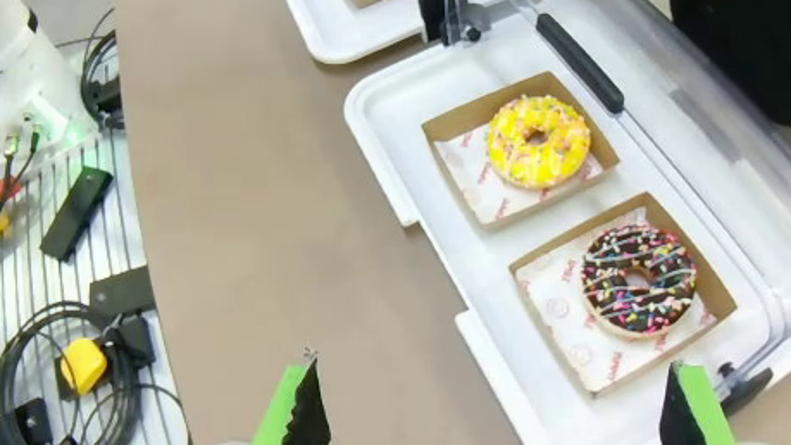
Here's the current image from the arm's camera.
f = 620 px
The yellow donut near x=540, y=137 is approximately 9.2 cm in width.
